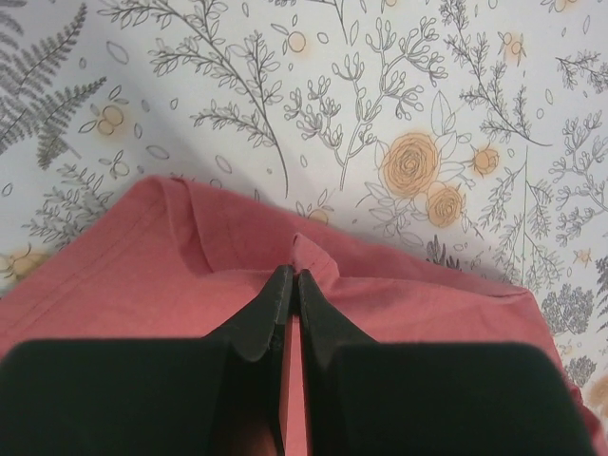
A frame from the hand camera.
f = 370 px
1. How far away from the viewer does the spot at (324, 16) sit in metres? Answer in JSON.
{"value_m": 0.181}
2. quick check: the spot at (587, 245) or the spot at (243, 325) closer to cam? Answer in JSON.
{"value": "spot at (243, 325)"}
3. What is the distance between the camera and the spot at (500, 36) in metres? Answer in JSON.
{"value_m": 0.213}
4. If I'm looking through this camera, how far away is the spot at (81, 317) in metres? Answer in JSON.
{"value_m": 0.189}
5. I want to know how far the spot at (59, 36) is from the camera. (Unit: metres) Answer in JSON.
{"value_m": 0.153}
6. what is distance between the spot at (587, 245) and the spot at (594, 159)
(Unit: metres) Answer in JSON.
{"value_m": 0.073}
7. Report the depth value at the spot at (594, 159). (Unit: metres) Answer in JSON.
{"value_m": 0.268}
